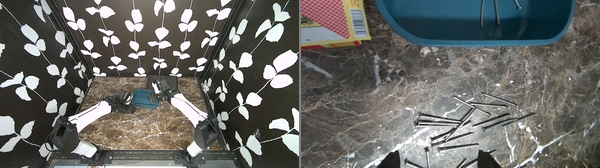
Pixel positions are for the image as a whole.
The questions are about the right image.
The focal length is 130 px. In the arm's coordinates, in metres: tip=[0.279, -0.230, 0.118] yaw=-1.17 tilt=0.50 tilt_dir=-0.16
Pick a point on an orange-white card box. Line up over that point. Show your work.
Orange-white card box: pixel (309, 11)
Going straight down, the gripper lands at: (420, 117)
Offset right in the picture ≈ -0.120 m
Offset up in the picture ≈ 0.122 m
Picture right, in the arm's axes = (cos(yaw), sin(yaw)) = (cos(-1.17), sin(-1.17)) = (0.390, -0.921)
Picture up, in the arm's axes = (-sin(yaw), cos(yaw)) = (0.921, 0.390)
Move = offset right * picture right + offset up * picture up = -0.120 * (0.390, -0.921) + 0.122 * (0.921, 0.390) = (0.066, 0.158) m
Goal = tip + move = (0.279, -0.230) + (0.066, 0.158) = (0.345, -0.072) m
Length of the move = sqrt(0.066^2 + 0.158^2) = 0.171 m
Lined up already (within 0.02 m)? 0.171 >= 0.02, so no
